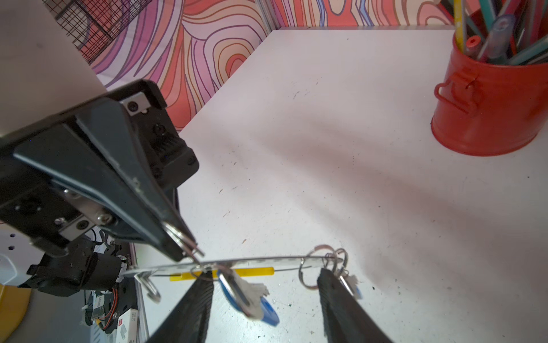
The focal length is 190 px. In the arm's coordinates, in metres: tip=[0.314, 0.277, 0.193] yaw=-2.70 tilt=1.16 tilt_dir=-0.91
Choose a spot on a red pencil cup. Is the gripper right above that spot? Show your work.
Red pencil cup: at (484, 85)
Where the gripper would land: (329, 304)
Offset right in the image ≈ 0.184 m
Offset up in the image ≈ 0.141 m
Image right, in the arm's axes = (cos(yaw), sin(yaw)) = (cos(-2.70), sin(-2.70)) = (-0.904, -0.427)
Image up, in the arm's axes = (-sin(yaw), cos(yaw)) = (0.427, -0.904)
Move = offset right × image right + offset up × image up = 0.184 × (-0.904, -0.427) + 0.141 × (0.427, -0.904) = (-0.106, -0.206) m
New position = tip + move = (0.314, 0.277) + (-0.106, -0.206) = (0.208, 0.071) m
Length of the move = √((-0.106)² + (-0.206)²) = 0.232 m
Lined up (within 0.02 m)? 0.232 ≥ 0.02, so no
